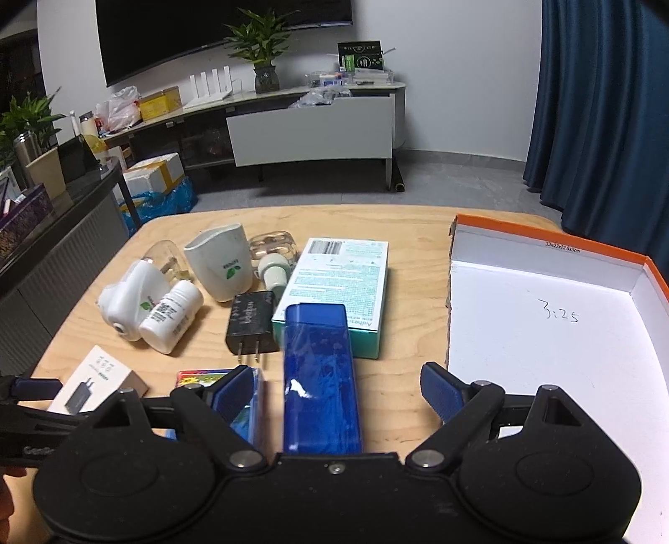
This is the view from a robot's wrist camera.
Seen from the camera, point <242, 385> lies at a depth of 11.2 cm.
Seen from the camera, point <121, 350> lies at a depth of 22.5 cm.
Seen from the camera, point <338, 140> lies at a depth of 102.3 cm.
